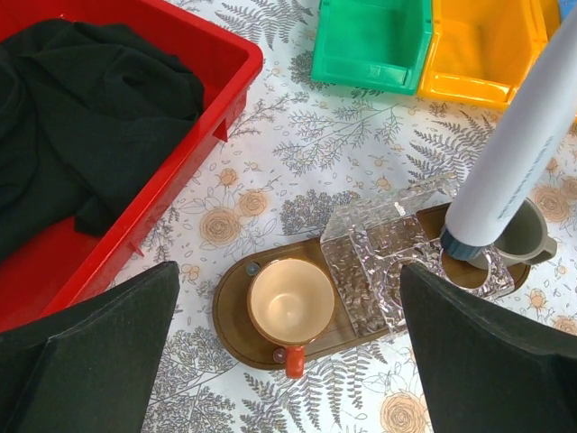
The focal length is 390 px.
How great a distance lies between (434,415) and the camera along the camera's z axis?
4.47 inches

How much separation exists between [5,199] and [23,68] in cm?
11.7

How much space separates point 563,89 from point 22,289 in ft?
1.318

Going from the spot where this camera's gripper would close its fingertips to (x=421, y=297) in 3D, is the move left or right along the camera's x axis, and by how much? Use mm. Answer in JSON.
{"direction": "right", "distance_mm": 43}

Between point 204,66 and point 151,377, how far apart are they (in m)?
0.365

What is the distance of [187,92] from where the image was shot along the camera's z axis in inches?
14.45

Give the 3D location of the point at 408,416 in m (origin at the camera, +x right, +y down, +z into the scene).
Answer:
(0.103, 0.171, 0.325)

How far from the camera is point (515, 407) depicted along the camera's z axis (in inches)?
2.83

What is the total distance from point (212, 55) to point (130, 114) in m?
0.111

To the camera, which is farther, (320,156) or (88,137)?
(320,156)

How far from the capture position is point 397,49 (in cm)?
49.7

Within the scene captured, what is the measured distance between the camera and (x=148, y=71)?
36.0 cm

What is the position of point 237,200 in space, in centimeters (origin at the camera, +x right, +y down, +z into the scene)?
(-5.1, -1.6, 39.4)

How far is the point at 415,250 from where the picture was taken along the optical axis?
274mm

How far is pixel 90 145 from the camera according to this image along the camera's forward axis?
332mm

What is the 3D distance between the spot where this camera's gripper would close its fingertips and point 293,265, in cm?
13.9

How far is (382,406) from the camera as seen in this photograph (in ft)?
1.073

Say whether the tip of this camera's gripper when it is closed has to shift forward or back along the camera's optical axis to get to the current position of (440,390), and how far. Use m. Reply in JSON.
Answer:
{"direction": "back", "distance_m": 0.041}

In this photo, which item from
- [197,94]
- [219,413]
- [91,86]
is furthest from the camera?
[197,94]

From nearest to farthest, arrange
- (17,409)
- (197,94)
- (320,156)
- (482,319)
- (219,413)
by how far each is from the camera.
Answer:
(17,409)
(482,319)
(219,413)
(197,94)
(320,156)

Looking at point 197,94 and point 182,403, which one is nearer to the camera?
point 182,403

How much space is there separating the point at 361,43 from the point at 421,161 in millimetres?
181

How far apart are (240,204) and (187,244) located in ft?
0.214

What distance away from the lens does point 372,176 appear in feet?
1.377

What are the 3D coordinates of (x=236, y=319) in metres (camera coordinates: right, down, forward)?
(-0.043, 0.085, 0.320)

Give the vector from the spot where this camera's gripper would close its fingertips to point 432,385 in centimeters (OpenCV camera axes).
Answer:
(4.3, 3.0, -3.5)

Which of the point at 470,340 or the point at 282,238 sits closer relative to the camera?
the point at 470,340
